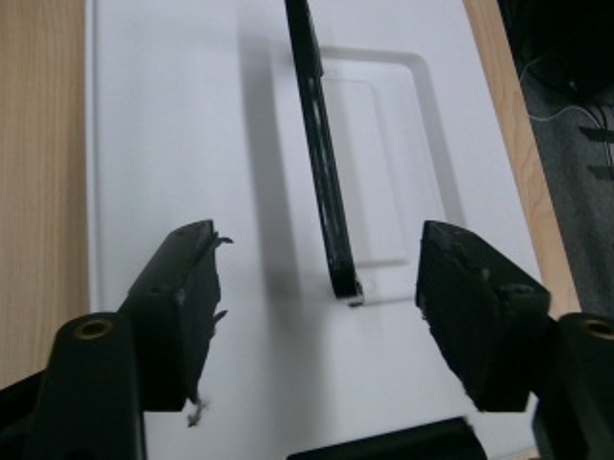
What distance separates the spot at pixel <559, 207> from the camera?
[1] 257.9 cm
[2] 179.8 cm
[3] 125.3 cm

3

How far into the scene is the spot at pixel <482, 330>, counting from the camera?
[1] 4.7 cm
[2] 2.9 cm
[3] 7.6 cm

3

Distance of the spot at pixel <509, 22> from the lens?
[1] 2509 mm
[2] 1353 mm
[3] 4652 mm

2

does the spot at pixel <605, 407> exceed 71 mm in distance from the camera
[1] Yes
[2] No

2

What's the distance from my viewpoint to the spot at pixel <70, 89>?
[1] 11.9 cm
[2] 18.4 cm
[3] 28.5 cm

3

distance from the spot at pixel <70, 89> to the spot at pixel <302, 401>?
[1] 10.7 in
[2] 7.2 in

1

